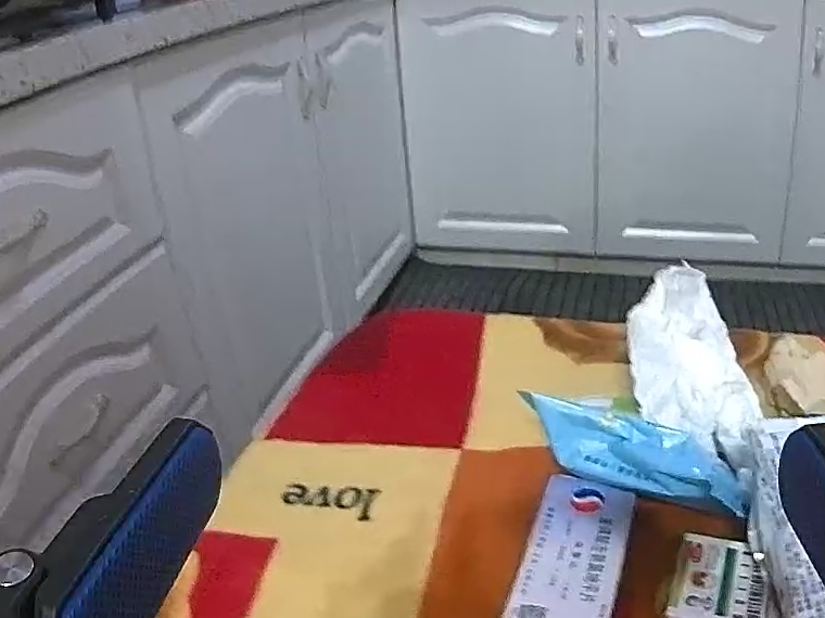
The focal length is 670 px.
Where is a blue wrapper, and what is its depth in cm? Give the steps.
Location: (608, 447)
Endpoints: (623, 488), (644, 419)
Span in pixels = √((644 − 623)² + (488 − 419)²) = 72 px
Real span ≈ 3.4 cm
Depth = focal length × real span / span in pixels = 670 × 3.4 / 72 = 31.6 cm
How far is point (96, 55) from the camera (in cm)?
56.8
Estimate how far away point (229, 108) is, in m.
0.851
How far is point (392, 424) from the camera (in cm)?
41.1
